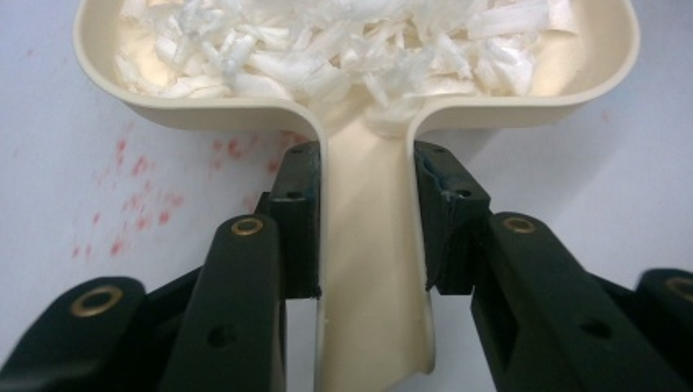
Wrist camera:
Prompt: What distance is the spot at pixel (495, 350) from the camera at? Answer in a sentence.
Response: The picture puts the spot at pixel (495, 350) at a depth of 65 millimetres.

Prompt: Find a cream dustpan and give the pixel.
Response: (368, 269)

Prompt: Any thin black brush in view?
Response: No

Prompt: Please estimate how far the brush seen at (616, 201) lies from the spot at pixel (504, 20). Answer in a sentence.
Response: I can't answer that: there isn't a brush in the photo.

